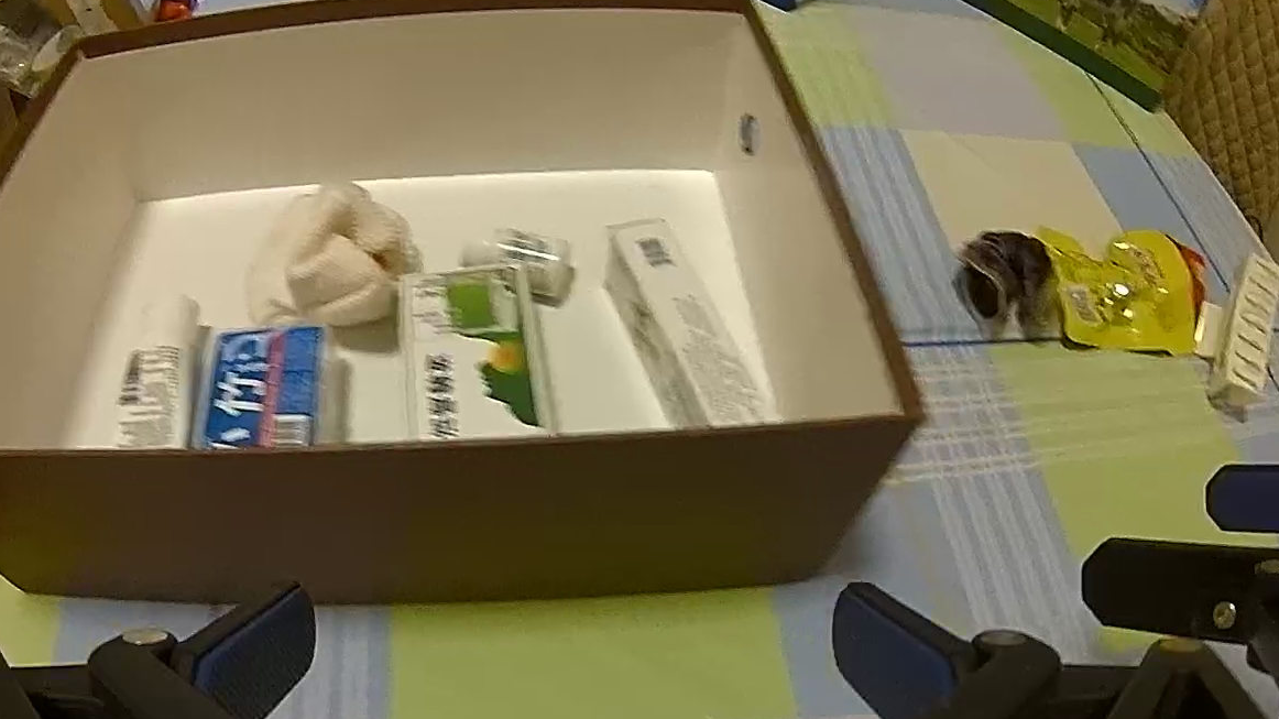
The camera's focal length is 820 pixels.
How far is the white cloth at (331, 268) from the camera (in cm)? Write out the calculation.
Physical size ≈ 6.1 cm
Opposite edges: (331, 185), (331, 325)
Apparent size = 325 - 185 = 140 px
Distance from the camera = focal length · physical size / apparent size = 820 · 6.1 / 140 = 35.7 cm
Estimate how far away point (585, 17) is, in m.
0.360
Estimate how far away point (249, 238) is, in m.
0.410
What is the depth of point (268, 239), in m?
0.376
